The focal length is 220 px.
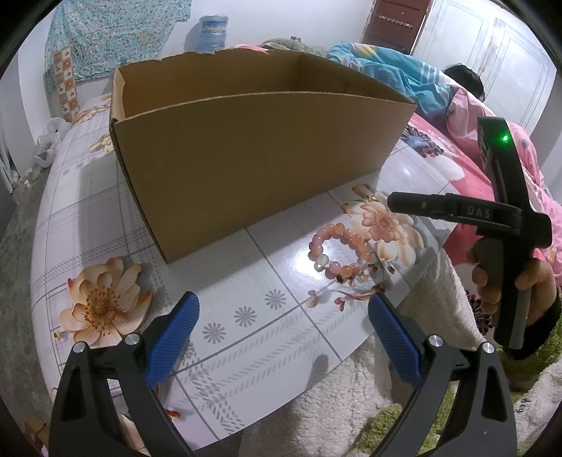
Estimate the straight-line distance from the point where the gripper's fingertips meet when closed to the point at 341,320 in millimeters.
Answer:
55

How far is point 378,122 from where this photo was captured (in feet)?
0.543

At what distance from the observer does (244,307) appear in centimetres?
14.0

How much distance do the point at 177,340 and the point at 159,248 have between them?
0.221ft

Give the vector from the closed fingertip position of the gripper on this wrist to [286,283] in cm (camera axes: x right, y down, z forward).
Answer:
(0.4, -0.1, 2.6)

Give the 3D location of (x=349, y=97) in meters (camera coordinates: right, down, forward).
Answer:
(0.045, -0.093, 0.116)

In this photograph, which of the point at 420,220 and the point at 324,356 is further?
the point at 420,220

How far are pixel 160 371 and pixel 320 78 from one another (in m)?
0.390

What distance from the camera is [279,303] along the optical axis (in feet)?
0.482

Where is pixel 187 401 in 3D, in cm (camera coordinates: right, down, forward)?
(-5.8, 10.1, 9.5)

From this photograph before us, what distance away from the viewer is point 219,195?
0.125 m

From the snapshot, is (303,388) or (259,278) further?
(259,278)

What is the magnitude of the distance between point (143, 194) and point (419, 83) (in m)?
0.873

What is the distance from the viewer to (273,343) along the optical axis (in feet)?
0.426

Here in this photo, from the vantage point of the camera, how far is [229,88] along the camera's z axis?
0.259 m

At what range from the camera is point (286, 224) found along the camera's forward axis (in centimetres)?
18.8

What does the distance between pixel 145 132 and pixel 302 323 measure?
14.4 centimetres

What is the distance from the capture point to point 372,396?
138 mm

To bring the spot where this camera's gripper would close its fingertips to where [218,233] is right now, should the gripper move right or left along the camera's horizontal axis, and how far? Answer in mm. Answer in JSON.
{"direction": "left", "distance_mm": 47}

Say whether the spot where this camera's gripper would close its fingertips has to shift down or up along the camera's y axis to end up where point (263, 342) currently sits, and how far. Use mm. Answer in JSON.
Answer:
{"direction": "down", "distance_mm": 34}

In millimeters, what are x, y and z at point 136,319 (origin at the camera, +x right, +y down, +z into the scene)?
(-100, 56, 116)

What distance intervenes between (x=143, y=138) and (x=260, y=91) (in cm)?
30.3

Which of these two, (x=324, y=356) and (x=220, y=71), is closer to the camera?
(x=324, y=356)

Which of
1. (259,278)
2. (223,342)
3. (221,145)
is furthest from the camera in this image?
(259,278)

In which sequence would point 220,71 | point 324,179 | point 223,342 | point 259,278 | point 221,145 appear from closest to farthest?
point 221,145 → point 223,342 → point 259,278 → point 324,179 → point 220,71

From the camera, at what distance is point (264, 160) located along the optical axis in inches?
4.90

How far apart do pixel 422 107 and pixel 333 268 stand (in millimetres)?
679
